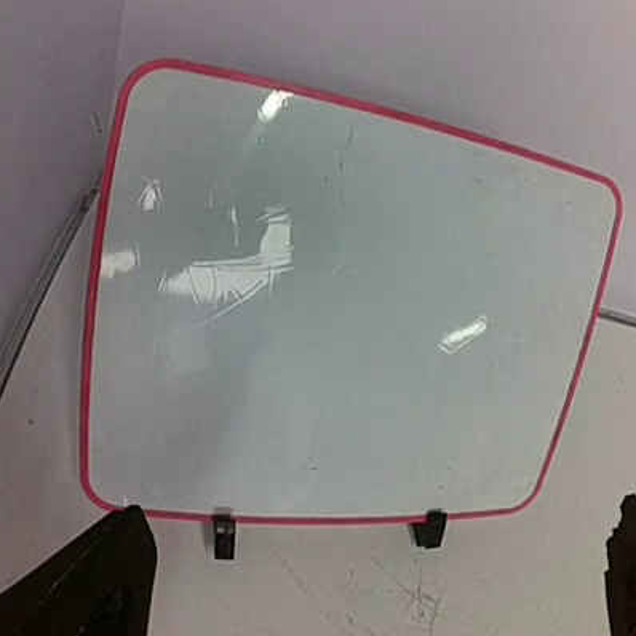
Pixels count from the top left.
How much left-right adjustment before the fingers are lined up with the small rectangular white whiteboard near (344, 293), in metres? For the small rectangular white whiteboard near (344, 293): 0.023m left.
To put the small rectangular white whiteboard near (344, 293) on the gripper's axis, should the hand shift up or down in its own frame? To aim directly at the small rectangular white whiteboard near (344, 293), the end effector must shift, in its own frame, down.
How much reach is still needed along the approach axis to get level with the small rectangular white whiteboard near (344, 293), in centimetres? 21.6cm forward.
